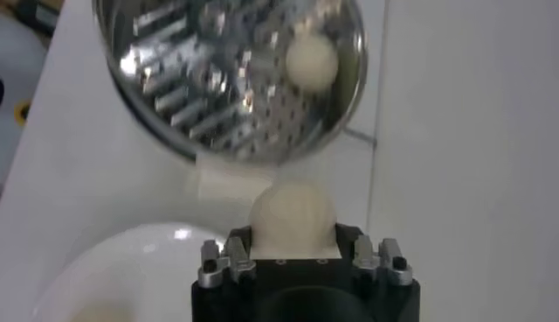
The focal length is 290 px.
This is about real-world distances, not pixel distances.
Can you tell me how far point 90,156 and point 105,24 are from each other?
0.743 ft

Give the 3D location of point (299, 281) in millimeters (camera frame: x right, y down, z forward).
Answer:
(9, 60, 150)

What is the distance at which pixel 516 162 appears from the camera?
40.7cm

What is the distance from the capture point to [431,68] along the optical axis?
1.839ft

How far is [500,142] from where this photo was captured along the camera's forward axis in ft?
1.412

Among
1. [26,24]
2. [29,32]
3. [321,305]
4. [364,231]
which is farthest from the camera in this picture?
[26,24]

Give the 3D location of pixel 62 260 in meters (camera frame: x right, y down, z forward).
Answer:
(-0.302, 0.129, 0.392)

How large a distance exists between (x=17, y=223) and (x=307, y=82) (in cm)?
42.9

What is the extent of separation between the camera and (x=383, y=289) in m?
0.147

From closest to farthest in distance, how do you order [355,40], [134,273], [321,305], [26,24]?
[321,305] → [355,40] → [134,273] → [26,24]

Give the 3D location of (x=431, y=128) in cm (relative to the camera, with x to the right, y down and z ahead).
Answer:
(27.1, -6.9, 51.8)

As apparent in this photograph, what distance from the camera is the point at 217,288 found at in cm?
14.4

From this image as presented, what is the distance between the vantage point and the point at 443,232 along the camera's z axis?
1.497 ft

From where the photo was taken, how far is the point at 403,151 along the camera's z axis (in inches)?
21.91

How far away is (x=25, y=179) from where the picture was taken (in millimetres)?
387

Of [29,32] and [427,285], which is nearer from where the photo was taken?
[427,285]

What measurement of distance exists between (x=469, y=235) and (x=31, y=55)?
1.140m

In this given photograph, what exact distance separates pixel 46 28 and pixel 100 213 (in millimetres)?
995

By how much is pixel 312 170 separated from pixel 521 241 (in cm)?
32.6

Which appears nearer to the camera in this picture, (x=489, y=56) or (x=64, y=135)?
(x=64, y=135)

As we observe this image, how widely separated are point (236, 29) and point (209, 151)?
0.187m

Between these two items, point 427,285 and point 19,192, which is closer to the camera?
point 19,192

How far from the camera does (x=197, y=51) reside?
0.350 m
